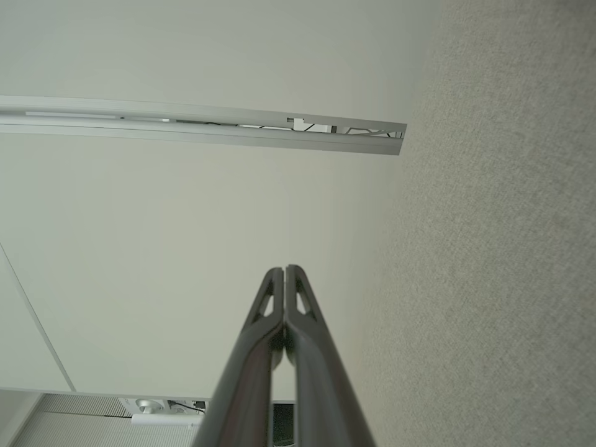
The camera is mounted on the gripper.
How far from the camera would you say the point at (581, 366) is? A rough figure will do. 13 cm
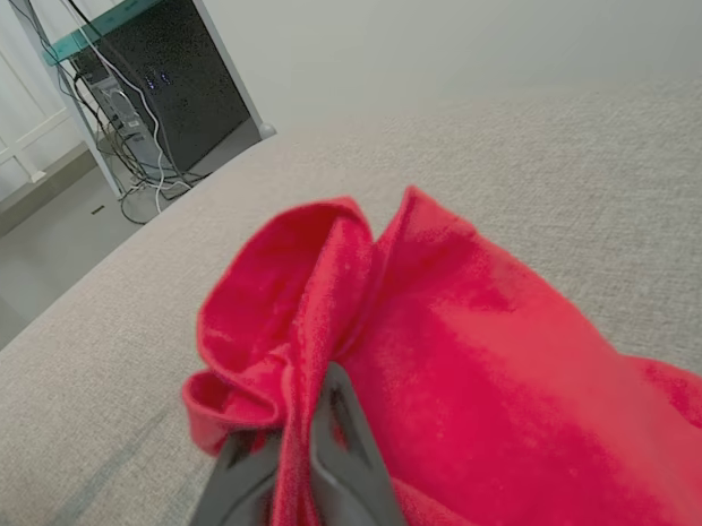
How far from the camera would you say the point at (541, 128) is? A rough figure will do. 37 cm
